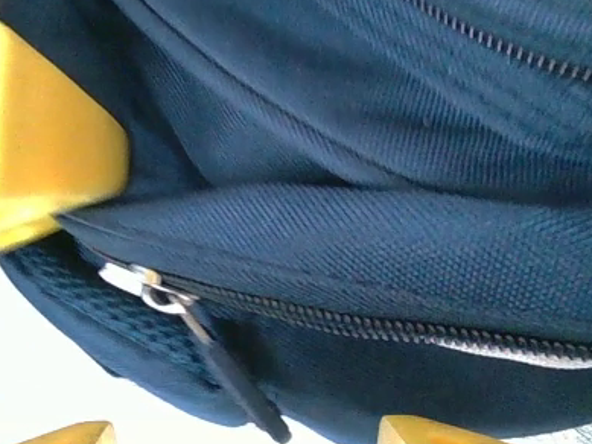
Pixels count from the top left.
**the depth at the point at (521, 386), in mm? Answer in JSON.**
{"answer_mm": 116}

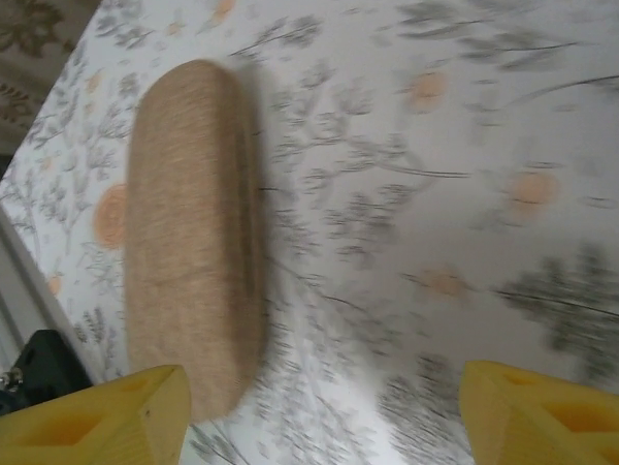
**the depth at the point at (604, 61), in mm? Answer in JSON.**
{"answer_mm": 130}

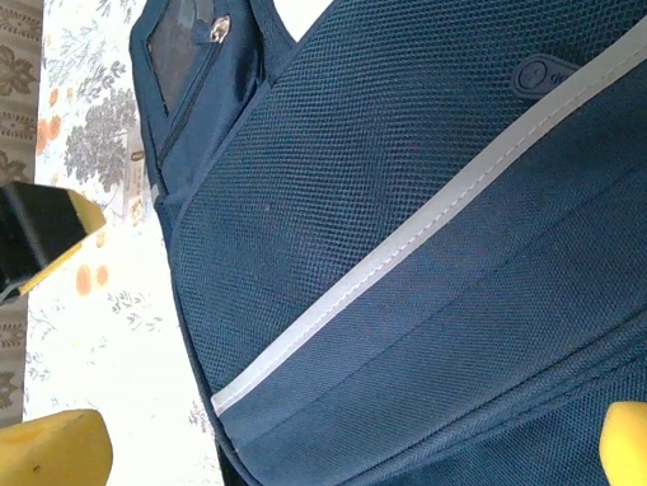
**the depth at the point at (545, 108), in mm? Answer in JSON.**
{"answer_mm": 129}

